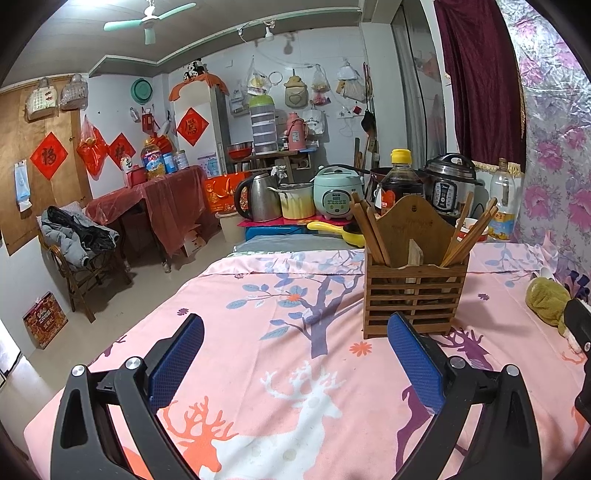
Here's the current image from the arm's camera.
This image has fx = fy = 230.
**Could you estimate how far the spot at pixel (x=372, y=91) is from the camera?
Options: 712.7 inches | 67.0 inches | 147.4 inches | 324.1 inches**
67.0 inches

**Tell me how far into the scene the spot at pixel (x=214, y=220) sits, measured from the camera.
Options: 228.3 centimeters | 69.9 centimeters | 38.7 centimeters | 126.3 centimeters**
228.3 centimeters

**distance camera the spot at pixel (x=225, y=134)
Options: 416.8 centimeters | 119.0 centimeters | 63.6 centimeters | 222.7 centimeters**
222.7 centimeters

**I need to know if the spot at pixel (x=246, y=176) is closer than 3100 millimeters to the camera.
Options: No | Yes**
Yes

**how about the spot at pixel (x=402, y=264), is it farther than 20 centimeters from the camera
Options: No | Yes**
Yes

